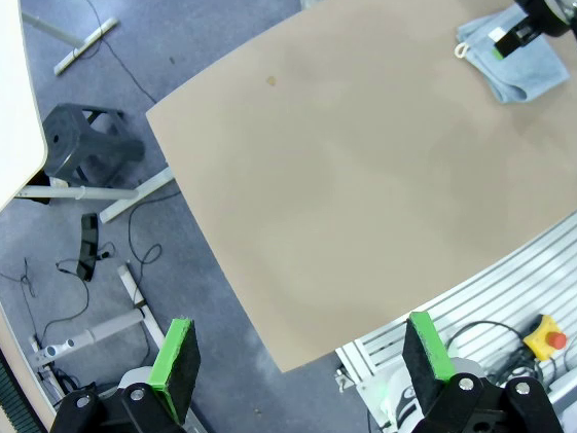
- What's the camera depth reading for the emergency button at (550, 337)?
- 62.5 cm.
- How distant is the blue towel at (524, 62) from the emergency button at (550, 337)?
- 57.1 cm.
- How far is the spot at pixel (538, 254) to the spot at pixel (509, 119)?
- 32.5 cm.
